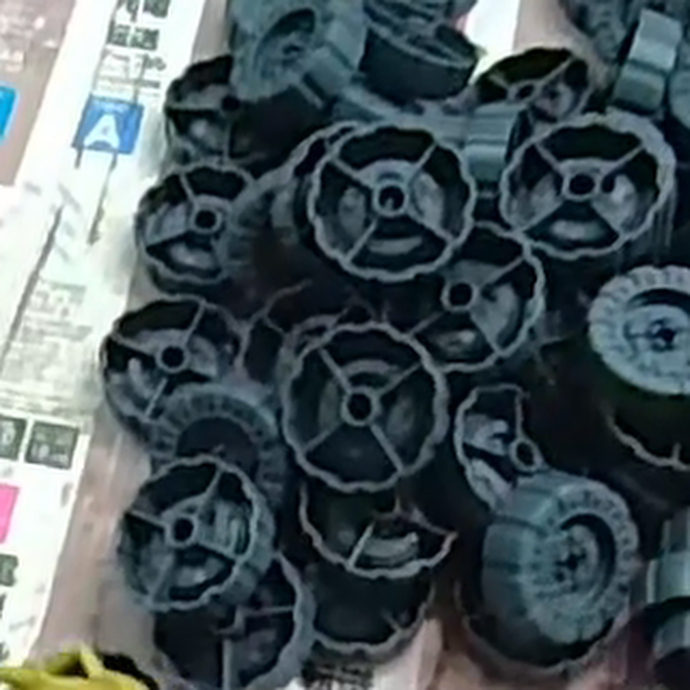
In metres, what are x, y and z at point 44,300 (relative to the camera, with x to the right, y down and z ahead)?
(-0.085, -0.013, 0.415)

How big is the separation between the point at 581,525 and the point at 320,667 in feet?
0.240

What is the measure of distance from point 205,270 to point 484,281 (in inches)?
3.24

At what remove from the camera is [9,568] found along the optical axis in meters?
0.374

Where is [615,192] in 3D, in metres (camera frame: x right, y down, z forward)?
(0.066, -0.037, 0.379)

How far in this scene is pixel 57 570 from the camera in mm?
375

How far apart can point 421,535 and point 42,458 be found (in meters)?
0.105

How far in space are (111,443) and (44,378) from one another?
2.9cm

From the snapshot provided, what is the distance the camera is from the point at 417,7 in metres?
0.463

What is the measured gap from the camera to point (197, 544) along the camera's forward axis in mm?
350

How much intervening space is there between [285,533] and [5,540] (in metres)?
0.076

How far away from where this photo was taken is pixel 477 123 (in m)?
0.404

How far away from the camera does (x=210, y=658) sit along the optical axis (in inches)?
13.95

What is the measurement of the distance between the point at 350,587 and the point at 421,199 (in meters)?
0.097

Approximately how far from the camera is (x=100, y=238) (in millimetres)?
427

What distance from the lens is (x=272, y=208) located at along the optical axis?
1.257ft

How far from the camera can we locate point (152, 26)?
46.6 centimetres

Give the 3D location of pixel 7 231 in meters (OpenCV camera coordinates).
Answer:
(-0.098, -0.033, 0.426)
